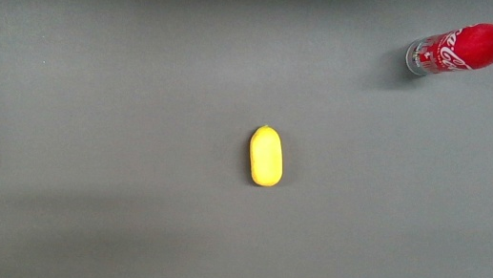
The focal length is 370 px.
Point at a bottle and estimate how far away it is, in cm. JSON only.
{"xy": [462, 49], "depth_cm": 42.1}
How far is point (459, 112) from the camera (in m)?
0.546
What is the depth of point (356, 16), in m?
0.522
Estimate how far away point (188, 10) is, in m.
0.523
